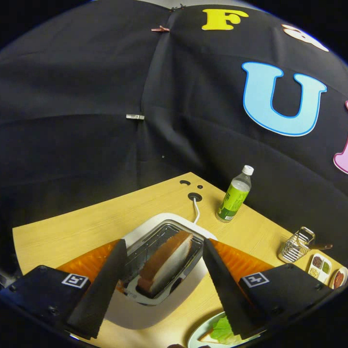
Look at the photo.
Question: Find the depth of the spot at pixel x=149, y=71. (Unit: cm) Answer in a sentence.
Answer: Measured from the camera, the spot at pixel x=149, y=71 is 68.1 centimeters away.

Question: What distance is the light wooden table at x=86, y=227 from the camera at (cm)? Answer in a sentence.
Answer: Looking through the camera, the light wooden table at x=86, y=227 is about 34.7 centimeters away.

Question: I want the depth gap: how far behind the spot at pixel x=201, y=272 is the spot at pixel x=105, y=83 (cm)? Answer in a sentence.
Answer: How much farther the spot at pixel x=105, y=83 is than the spot at pixel x=201, y=272 from the camera: 40.8 centimeters.

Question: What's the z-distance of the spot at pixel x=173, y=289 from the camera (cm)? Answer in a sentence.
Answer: The spot at pixel x=173, y=289 has a depth from the camera of 13.2 centimeters.

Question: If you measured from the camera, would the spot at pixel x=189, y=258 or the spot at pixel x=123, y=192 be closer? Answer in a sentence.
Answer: Measured from the camera, the closer of the spot at pixel x=189, y=258 and the spot at pixel x=123, y=192 is the spot at pixel x=189, y=258.

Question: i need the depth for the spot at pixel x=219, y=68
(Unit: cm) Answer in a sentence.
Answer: The distance from the camera to the spot at pixel x=219, y=68 comes out to 52.7 centimeters.

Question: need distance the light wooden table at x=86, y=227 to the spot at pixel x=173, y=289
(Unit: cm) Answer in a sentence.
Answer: The spot at pixel x=173, y=289 lies at a distance from the light wooden table at x=86, y=227 of about 31.4 centimeters.

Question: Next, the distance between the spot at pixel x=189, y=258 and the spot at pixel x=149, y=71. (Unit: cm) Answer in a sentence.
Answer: distance from the spot at pixel x=189, y=258 to the spot at pixel x=149, y=71 is roughly 93.1 centimeters

